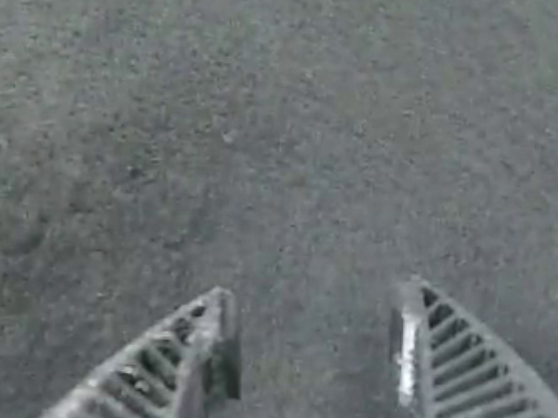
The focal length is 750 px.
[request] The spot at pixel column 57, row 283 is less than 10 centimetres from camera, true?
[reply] Nope
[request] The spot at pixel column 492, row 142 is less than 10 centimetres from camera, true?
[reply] Nope
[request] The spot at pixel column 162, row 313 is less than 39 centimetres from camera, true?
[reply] Yep
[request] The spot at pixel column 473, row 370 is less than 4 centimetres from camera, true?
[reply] Nope
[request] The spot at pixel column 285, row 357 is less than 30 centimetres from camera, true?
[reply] Yep
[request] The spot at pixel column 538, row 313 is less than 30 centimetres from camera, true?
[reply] Yep
